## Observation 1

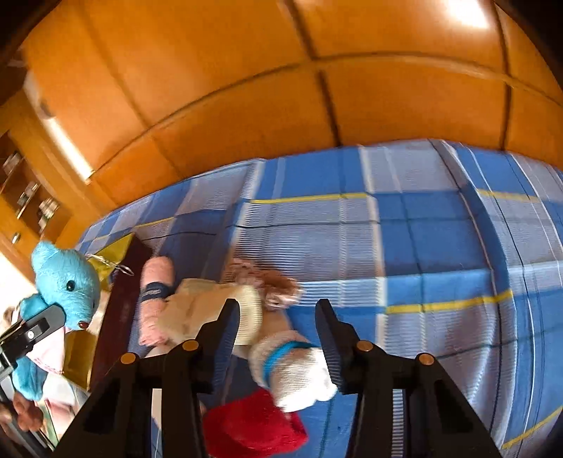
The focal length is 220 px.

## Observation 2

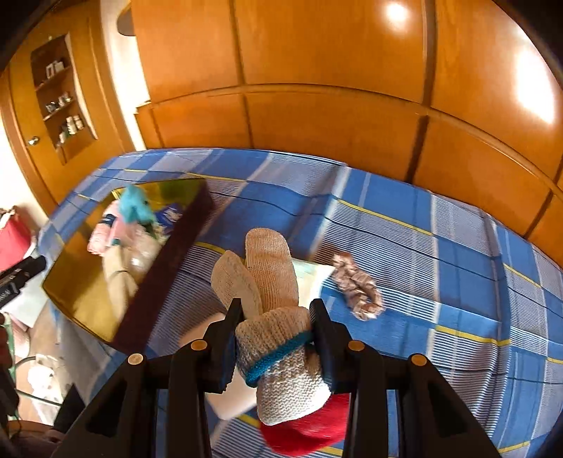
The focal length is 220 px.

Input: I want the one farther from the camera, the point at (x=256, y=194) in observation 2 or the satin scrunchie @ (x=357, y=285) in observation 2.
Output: The point at (x=256, y=194) in observation 2
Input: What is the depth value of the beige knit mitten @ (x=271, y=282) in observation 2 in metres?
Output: 0.113 m
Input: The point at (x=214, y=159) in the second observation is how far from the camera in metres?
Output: 0.463 m
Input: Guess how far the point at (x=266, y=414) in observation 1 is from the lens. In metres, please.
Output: 0.122 m
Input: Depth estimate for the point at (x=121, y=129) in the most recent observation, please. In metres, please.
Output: 1.334 m
